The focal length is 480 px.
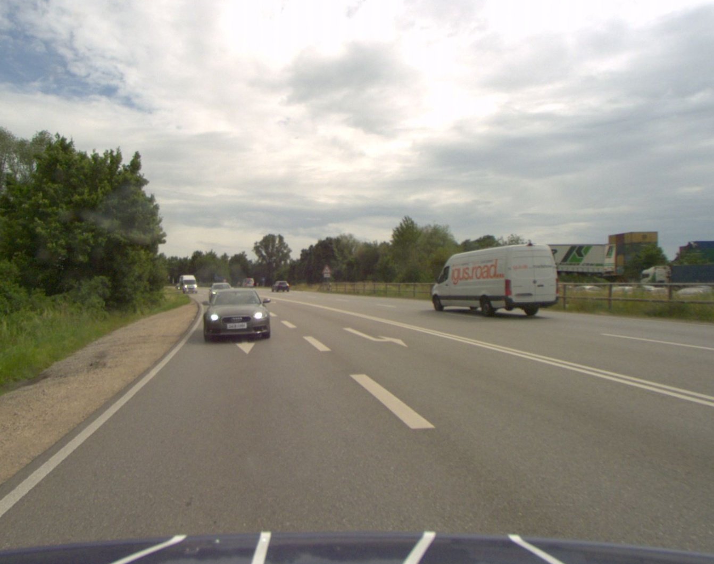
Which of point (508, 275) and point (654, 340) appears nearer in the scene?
point (654, 340)

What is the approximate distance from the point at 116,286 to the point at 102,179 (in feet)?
19.9

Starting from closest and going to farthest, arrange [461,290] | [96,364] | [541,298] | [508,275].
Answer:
[96,364], [541,298], [508,275], [461,290]

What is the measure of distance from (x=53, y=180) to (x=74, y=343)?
1410 centimetres

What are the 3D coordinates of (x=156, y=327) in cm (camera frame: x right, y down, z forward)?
(-856, 193, 1923)

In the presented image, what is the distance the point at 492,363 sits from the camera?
32.2 ft

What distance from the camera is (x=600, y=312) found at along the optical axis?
2113cm

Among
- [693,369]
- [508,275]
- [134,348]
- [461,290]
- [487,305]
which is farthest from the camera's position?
[461,290]

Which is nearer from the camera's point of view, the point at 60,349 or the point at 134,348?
the point at 60,349

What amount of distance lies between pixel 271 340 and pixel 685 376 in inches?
361

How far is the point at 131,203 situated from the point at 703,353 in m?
25.4

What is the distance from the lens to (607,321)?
18.0 m

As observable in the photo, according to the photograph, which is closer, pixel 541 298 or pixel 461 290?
pixel 541 298

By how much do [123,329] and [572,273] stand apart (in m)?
17.4

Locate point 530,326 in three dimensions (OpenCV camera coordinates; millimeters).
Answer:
(5255, 1436, 16684)

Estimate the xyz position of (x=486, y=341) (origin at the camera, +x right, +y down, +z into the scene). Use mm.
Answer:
(3074, 1524, 13021)

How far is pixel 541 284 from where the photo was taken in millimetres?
16873

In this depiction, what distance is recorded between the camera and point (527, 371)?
30.4ft

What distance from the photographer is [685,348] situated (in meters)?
11.9

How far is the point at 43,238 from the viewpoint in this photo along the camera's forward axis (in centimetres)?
2073

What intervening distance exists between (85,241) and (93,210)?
2.35 metres

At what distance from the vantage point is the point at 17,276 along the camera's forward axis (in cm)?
1868

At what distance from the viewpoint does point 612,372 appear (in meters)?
9.07
